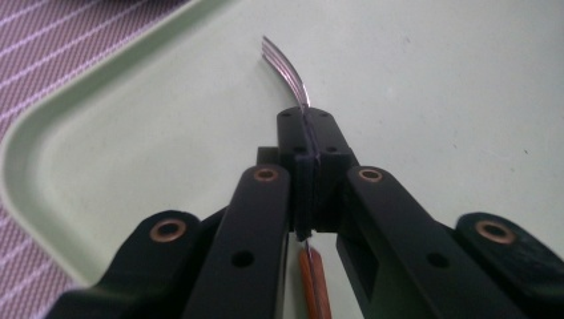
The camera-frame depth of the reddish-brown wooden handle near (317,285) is 13.4cm.
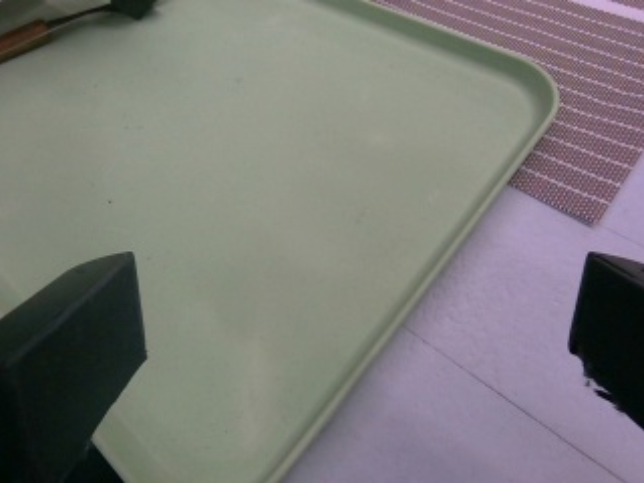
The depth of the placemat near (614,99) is 23.1cm.
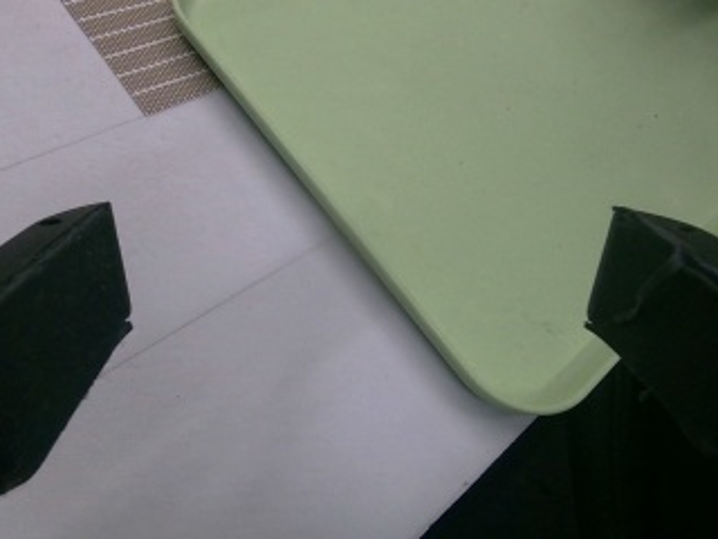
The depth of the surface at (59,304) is 6.9cm.
